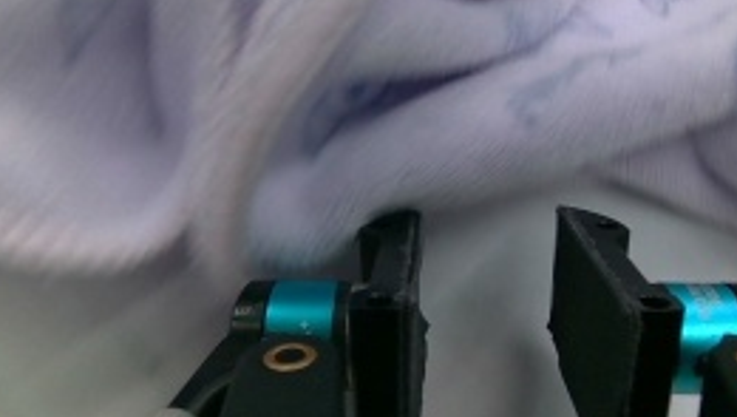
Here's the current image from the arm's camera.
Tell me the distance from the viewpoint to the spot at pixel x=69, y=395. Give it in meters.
0.098
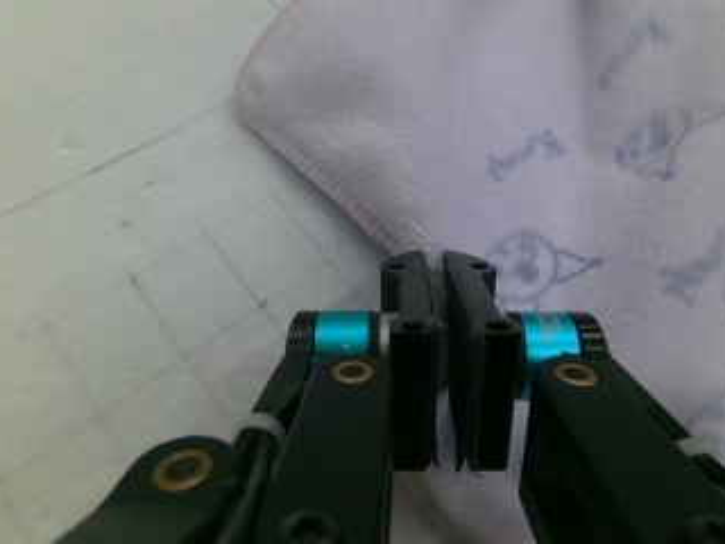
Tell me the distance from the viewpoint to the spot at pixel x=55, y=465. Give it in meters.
0.098
